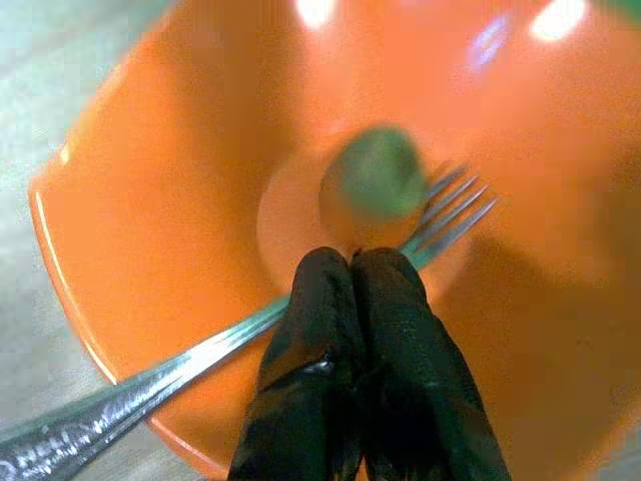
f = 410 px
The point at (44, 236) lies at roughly 0.124 m from the camera.
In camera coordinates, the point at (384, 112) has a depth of 0.168 m.
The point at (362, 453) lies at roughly 0.064 m from the camera.
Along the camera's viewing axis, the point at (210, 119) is 0.156 m out.
